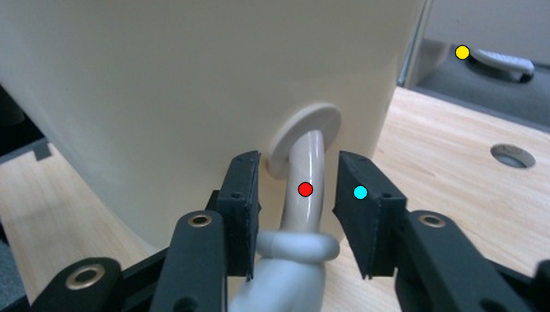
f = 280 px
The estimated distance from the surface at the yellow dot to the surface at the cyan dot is 2.29 meters.
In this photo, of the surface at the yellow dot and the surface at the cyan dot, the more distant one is the surface at the yellow dot.
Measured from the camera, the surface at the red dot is 0.09 meters away.
